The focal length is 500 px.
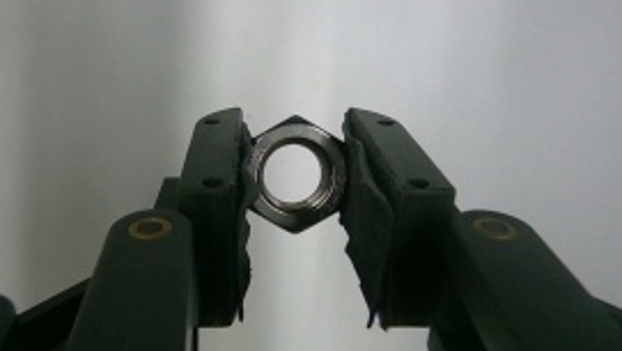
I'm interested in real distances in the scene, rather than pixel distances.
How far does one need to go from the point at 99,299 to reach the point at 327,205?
0.050 m

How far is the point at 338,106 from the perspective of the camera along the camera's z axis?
170mm

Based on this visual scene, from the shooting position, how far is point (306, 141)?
99 mm

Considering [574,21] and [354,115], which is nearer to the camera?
[354,115]

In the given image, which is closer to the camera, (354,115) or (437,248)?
(437,248)

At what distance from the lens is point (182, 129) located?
165 mm

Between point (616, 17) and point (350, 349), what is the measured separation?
145 mm

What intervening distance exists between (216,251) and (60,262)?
112 mm

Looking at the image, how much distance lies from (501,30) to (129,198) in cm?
13.8

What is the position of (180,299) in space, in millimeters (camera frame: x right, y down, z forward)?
(-16, 15, 60)

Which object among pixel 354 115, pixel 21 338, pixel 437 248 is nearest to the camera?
pixel 21 338

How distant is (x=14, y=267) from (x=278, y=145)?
12.4 centimetres

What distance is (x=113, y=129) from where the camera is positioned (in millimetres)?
163

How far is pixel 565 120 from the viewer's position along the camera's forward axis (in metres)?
0.178

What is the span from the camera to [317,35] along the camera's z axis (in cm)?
16.7

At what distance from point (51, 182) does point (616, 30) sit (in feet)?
0.650

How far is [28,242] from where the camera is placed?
0.537ft

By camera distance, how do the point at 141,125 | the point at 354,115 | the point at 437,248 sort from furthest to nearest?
the point at 141,125 > the point at 354,115 > the point at 437,248

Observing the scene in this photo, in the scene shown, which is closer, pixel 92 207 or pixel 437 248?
pixel 437 248

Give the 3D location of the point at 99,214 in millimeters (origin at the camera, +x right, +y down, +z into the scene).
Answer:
(-73, 13, 165)

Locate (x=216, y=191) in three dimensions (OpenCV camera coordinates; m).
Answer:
(-0.015, 0.003, 0.079)

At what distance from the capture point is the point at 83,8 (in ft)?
0.520

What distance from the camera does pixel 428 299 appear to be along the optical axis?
0.087 meters
